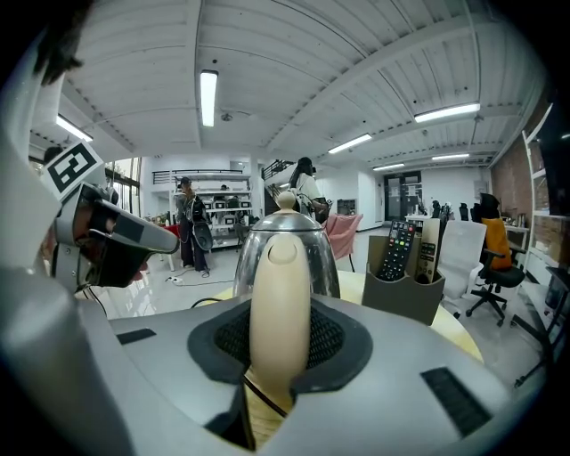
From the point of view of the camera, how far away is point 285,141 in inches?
132.12

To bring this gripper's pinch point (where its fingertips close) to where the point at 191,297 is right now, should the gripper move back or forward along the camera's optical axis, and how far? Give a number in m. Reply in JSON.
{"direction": "forward", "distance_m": 1.153}

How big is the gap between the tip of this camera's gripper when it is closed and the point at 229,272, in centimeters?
217.2

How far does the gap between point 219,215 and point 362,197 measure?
481.8 centimetres

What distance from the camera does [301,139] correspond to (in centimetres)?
327.1

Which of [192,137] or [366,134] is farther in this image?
[192,137]

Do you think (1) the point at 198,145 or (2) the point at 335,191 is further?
(2) the point at 335,191

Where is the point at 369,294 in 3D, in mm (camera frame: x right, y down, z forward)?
(167, 134, 220)

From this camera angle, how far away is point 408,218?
8.431ft

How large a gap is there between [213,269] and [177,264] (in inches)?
32.14

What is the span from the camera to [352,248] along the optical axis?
1727 mm

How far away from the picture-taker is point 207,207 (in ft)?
9.76

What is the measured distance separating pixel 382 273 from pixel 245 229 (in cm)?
270.8

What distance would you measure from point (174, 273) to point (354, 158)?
606.4 centimetres

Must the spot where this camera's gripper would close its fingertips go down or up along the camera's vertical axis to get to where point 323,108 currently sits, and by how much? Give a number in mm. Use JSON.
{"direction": "up", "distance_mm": 2287}

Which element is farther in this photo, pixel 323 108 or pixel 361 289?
pixel 323 108

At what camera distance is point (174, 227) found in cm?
207.9

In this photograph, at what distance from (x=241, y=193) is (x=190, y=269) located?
2.28 meters

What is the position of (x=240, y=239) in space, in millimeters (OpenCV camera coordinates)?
(-926, 289, 2811)

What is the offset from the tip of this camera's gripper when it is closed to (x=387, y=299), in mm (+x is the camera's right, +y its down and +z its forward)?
(204, 87, 92)

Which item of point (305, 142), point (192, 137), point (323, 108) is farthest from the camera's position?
point (305, 142)

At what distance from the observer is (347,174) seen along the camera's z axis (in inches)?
180.83

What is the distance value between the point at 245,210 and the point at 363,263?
9.937 feet

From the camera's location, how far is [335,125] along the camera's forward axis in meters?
2.53

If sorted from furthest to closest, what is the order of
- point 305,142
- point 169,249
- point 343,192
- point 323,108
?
1. point 343,192
2. point 305,142
3. point 323,108
4. point 169,249

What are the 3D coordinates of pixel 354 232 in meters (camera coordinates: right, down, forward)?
(0.939, 0.096, 1.677)

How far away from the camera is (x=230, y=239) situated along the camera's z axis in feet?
11.32
